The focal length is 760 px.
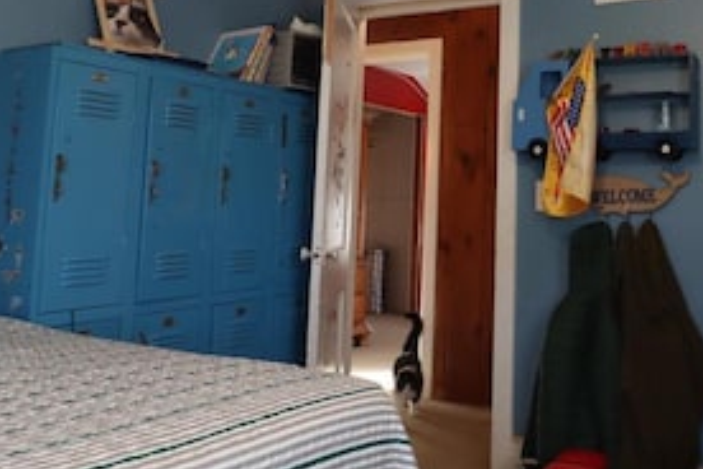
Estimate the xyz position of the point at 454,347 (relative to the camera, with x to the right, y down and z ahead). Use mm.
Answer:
(636, 668, 4666)

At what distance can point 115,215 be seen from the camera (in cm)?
267

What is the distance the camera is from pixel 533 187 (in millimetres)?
3145

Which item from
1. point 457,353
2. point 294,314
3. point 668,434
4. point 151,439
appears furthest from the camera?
point 457,353

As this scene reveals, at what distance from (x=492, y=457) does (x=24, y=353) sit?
2.06 m

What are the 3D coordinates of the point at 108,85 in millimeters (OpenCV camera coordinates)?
(-751, -488, 2608)

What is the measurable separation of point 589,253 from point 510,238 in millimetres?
397

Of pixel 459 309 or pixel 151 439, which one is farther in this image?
pixel 459 309

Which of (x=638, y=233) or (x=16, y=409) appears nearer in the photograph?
(x=16, y=409)

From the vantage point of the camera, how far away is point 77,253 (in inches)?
101

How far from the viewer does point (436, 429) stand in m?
4.16

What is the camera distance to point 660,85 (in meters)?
2.82

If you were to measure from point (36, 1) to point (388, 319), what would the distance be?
17.3 feet

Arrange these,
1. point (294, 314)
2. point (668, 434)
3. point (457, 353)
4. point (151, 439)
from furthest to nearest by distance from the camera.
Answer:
1. point (457, 353)
2. point (294, 314)
3. point (668, 434)
4. point (151, 439)

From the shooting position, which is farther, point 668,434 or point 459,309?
point 459,309

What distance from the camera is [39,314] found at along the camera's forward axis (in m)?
2.50

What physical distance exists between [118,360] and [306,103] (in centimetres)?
180

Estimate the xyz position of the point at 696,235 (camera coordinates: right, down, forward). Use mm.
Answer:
(1320, 19, 2759)

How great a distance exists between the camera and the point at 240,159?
3066 mm

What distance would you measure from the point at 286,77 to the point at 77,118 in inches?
37.8

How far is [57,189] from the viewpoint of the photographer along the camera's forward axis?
2.50m

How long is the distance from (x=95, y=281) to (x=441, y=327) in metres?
2.52

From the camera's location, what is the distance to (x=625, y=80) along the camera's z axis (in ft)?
9.49
